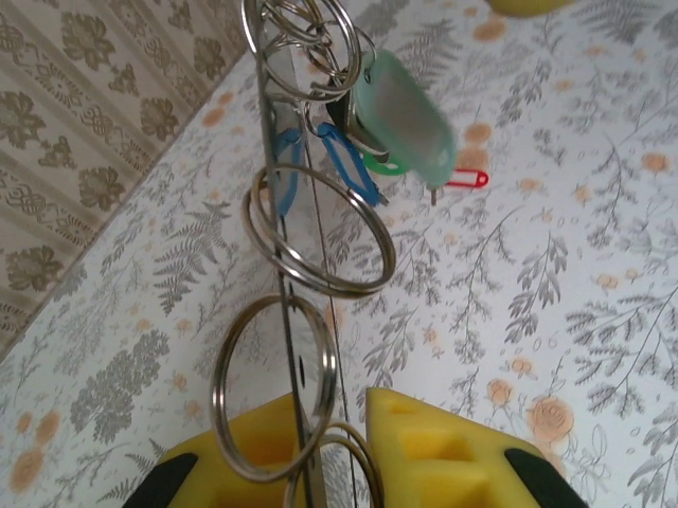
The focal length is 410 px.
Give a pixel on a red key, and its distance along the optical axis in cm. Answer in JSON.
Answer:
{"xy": [461, 180], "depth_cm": 42.3}

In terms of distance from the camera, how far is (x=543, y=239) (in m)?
0.37

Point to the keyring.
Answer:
[314, 284]

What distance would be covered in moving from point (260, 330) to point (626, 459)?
1.028 ft

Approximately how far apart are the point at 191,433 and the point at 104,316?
208 millimetres

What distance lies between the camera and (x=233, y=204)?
522 mm

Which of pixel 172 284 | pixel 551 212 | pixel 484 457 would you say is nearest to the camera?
pixel 484 457

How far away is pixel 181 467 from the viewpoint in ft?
0.20

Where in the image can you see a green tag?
(404, 116)

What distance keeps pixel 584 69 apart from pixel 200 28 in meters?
0.57

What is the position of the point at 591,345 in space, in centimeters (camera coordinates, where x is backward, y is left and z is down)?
(-31.1, -19.0, 6.9)

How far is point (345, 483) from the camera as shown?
1.021ft

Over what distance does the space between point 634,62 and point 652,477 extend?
1.301ft

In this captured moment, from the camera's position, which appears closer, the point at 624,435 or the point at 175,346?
the point at 624,435

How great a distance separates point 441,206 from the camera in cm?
41.8

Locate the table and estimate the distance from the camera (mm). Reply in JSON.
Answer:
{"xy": [551, 318], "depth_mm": 331}

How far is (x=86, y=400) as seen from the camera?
443 millimetres

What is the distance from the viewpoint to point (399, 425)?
71 mm

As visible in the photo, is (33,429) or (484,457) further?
(33,429)

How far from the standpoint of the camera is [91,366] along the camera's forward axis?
1.527 ft

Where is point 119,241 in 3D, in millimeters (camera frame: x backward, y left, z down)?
(-561, 306, -18)
